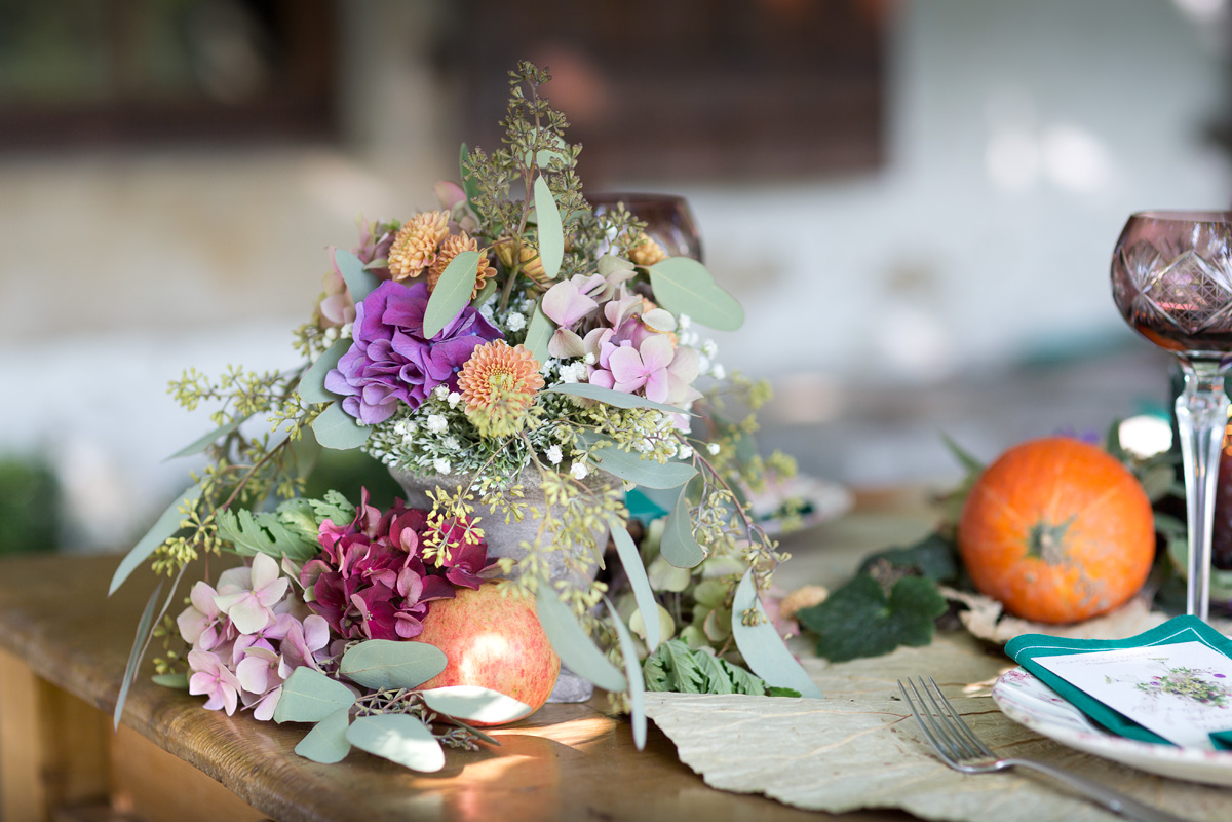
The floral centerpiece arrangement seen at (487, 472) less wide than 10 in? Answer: Nope.
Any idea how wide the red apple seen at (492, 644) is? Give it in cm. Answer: 7.9 cm.
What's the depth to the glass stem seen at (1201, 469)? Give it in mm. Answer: 987 mm.
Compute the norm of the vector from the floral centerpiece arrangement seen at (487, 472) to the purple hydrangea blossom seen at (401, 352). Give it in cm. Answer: 8.1 cm.
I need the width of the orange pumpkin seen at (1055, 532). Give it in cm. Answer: 12.4 cm.
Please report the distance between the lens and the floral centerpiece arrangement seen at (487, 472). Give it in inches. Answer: 35.5 in.
